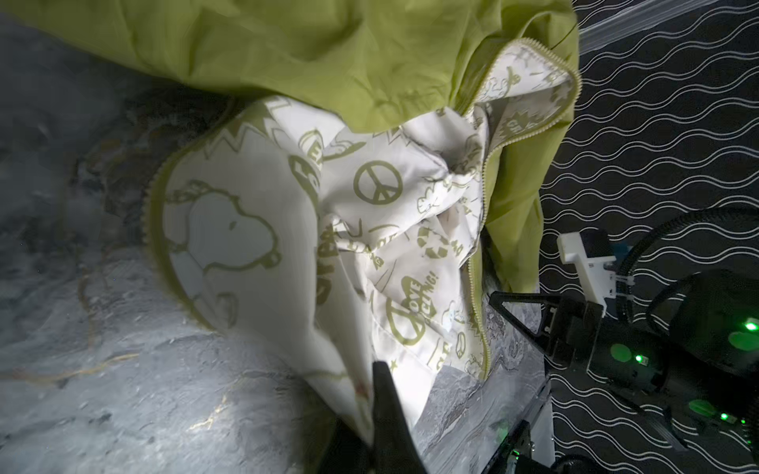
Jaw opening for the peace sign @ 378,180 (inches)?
1.4
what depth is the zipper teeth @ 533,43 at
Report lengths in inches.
8.8
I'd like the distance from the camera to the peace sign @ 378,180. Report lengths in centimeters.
18.9
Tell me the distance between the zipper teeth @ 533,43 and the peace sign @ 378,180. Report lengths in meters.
0.176
